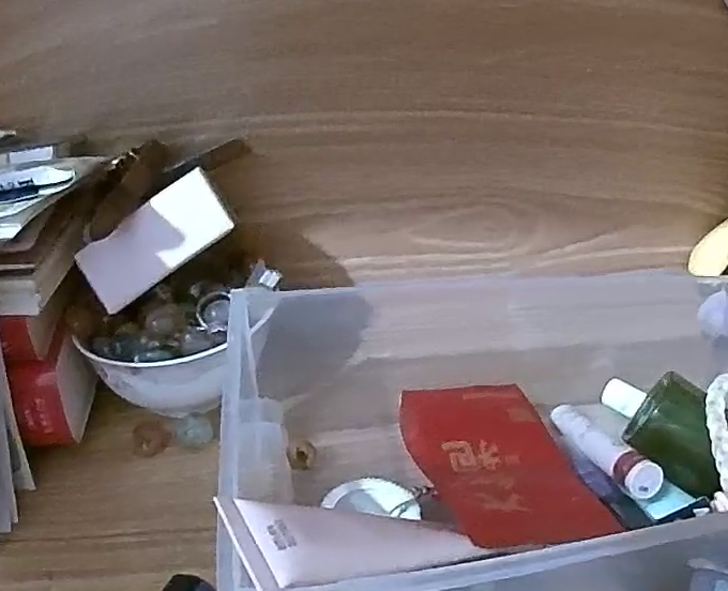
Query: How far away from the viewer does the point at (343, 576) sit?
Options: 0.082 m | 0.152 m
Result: 0.152 m
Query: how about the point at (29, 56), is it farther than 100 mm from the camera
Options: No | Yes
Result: Yes
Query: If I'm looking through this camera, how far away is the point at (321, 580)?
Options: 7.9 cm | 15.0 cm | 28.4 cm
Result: 15.0 cm
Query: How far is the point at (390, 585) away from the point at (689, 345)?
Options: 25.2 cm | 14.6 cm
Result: 25.2 cm
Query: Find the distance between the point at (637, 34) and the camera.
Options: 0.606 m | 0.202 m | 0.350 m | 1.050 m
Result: 0.350 m
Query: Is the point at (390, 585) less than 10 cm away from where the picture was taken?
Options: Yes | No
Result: No
